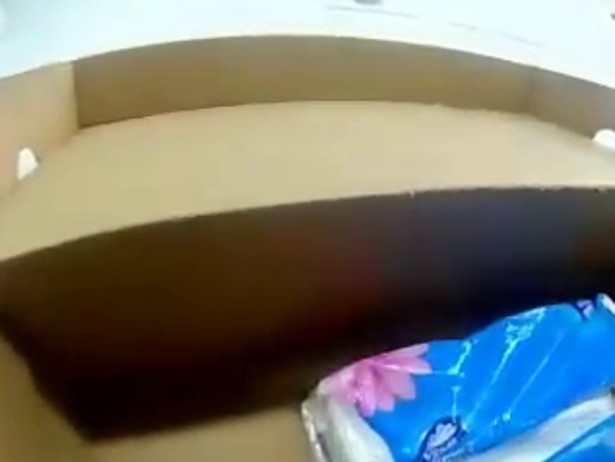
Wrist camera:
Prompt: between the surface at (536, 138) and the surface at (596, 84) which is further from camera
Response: the surface at (596, 84)

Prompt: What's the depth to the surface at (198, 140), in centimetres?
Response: 14.2 cm

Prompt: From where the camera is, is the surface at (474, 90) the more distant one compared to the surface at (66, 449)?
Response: yep

